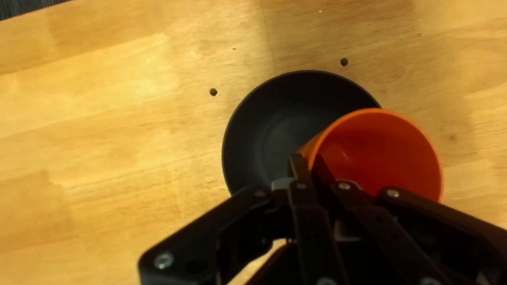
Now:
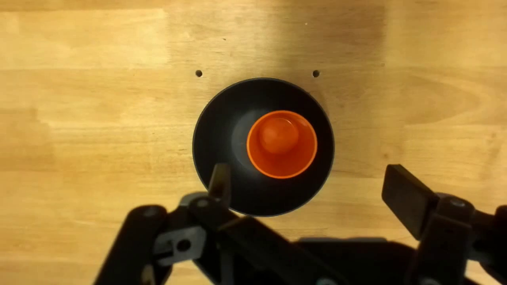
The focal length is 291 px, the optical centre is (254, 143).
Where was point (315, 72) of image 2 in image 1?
[343, 60]
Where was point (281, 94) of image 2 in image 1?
[312, 89]
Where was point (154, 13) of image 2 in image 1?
[154, 40]
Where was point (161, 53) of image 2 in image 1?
[169, 80]
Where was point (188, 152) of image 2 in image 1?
[219, 184]
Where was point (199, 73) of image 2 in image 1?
[213, 92]
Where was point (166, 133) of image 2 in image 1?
[190, 167]
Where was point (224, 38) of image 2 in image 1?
[234, 48]
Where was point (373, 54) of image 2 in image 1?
[404, 25]
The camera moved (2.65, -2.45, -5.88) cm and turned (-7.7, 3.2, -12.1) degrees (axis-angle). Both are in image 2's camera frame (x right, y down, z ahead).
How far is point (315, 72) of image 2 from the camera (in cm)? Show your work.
Same point in image 1: (343, 60)
Lens distortion: small
Without the rotation = (343, 60) rotated by (7.7, -3.2, 12.1) degrees = (349, 38)
Parallax in x = 349 − 315 = 34 px
Pixels from centre = 349 − 254 = 95 px
Depth = (focal length × move right − pixels from centre × move ahead) / parallax = (291 × 2.65 − 95 × (-5.88)) / 34 = (771.15 − (-558.6)) / 34 = 1329.75 / 34 = 39.1 cm
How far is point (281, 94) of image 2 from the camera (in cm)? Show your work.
Same point in image 1: (312, 89)
Lens distortion: small
Without the rotation = (312, 89) rotated by (7.7, -3.2, 12.1) degrees = (311, 61)
Parallax in y = 61 − 94 = -33 px
Pixels from centre = 61 − 143 = -82 px
Depth = (focal length × move down − pixels from centre × move ahead) / parallax = (291 × (-2.45) − (-82) × (-5.88)) / (-33) = (-712.95 − 482.16) / (-33) = -1195.11 / (-33) = 36.2 cm
